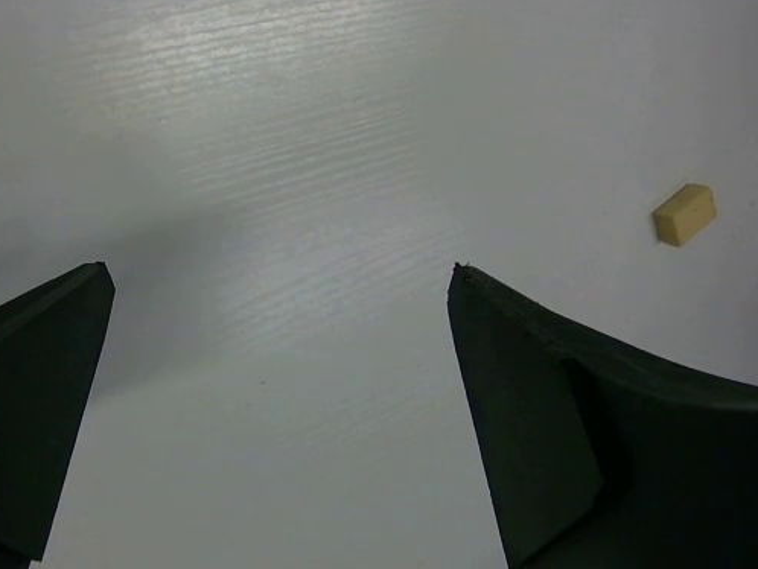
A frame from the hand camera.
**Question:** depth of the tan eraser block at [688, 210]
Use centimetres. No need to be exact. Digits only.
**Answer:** 33

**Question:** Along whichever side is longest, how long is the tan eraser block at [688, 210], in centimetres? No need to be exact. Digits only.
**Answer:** 4

